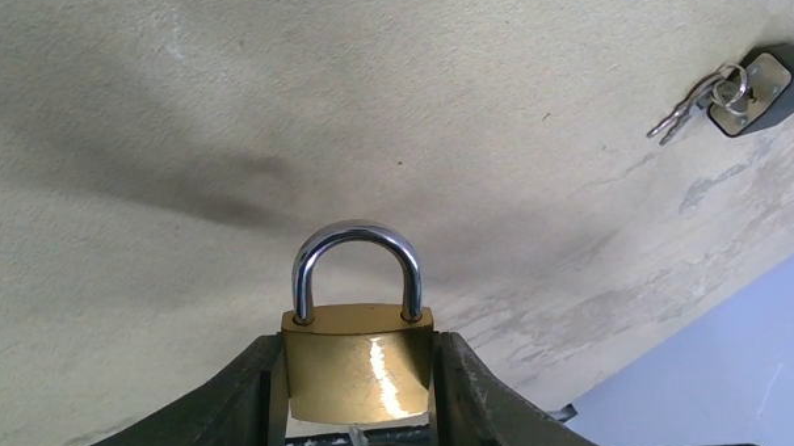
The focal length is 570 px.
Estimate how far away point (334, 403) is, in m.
0.14
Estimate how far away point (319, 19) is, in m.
0.12
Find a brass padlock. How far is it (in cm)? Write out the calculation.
Pixel: (355, 344)
Edges: (282, 322), (432, 322)
Apparent span = 432 − 282 = 150 px
Real span ≈ 3.7 cm
Distance = focal length × real span / apparent span = 570 × 3.7 / 150 = 14.1 cm
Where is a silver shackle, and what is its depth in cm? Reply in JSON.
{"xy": [340, 232], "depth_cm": 12.4}
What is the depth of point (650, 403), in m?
0.65
